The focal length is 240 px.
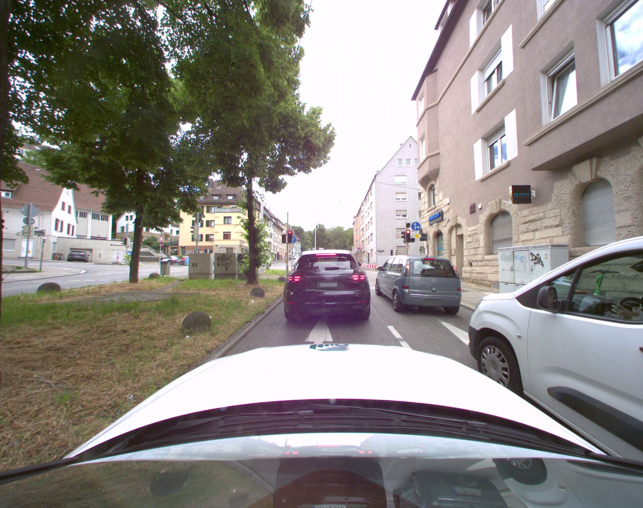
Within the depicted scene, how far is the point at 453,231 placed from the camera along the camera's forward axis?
541 inches

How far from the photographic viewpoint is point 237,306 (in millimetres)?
6173

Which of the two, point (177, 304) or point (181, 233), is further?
point (181, 233)

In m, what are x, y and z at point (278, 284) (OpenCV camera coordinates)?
(-2.17, 1.46, 11.05)

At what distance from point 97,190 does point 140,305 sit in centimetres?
784

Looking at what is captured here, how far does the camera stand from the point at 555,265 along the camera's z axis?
214 cm

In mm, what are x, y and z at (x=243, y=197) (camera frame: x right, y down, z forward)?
(-3501, -2318, 10187)

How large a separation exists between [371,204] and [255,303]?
128 feet

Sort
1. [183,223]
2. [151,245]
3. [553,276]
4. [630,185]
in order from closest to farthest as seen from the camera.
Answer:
[553,276]
[630,185]
[183,223]
[151,245]

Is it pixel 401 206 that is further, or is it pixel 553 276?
pixel 401 206

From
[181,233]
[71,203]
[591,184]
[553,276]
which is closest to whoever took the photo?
[553,276]

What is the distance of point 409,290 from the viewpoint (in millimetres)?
6239

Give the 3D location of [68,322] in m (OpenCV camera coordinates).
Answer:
(-4.37, 1.17, 4.09)

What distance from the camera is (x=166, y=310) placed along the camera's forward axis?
5176 mm

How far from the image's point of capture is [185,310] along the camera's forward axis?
544 centimetres

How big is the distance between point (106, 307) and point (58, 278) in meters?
13.6

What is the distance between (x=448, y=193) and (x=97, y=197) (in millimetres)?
16826

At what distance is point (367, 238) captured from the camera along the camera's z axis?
46.8 m

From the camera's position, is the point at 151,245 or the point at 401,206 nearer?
the point at 401,206

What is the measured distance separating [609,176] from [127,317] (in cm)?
1115

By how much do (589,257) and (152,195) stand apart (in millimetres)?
11107

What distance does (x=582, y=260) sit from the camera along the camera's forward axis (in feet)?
6.54

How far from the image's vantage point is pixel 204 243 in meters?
50.5
